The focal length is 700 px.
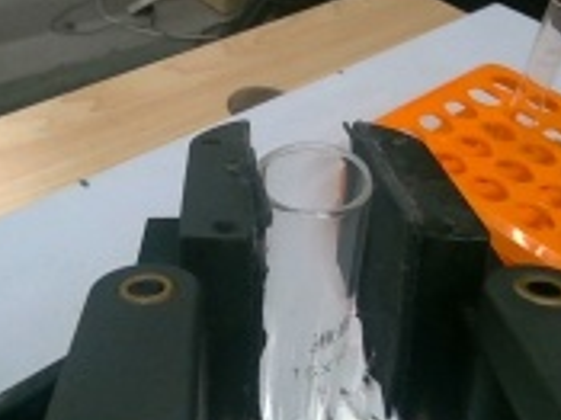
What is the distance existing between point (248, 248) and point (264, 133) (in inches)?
12.97

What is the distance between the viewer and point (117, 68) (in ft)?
5.418

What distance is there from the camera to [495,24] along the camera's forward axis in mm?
551

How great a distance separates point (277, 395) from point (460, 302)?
1.32 inches

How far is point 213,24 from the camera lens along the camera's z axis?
6.175 ft

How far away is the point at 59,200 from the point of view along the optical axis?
34.3cm

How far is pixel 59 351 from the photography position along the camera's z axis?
28.0 centimetres

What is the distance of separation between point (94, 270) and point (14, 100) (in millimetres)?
1331

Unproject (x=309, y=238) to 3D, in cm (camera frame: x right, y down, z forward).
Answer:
(0.4, 0.4, 9.1)

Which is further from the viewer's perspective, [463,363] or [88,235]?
[88,235]

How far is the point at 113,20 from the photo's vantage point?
1.829 metres

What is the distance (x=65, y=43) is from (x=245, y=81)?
4.530ft

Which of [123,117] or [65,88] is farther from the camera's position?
[65,88]

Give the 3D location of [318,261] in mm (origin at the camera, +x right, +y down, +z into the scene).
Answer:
(5, 7, 94)

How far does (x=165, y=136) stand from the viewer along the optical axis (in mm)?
428

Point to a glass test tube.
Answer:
(315, 319)

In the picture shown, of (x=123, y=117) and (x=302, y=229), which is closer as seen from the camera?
(x=302, y=229)

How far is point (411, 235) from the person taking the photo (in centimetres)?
8.2
